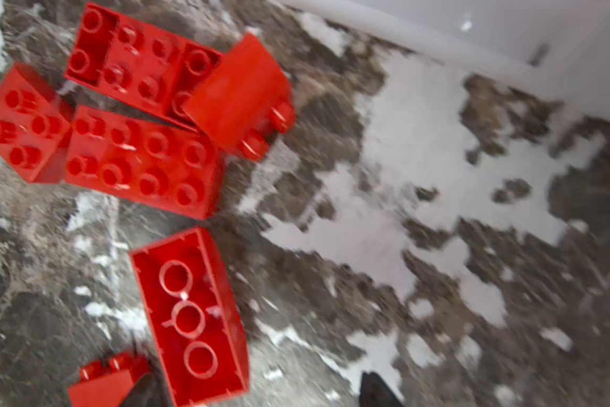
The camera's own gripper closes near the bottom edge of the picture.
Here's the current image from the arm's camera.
> How far do I need to slide sideways to line up with the long red lego at (191, 308)?
2.7 cm to the left
> Checking: how far is the long red lego at (191, 308) from my camera right now?
approx. 14.8 cm
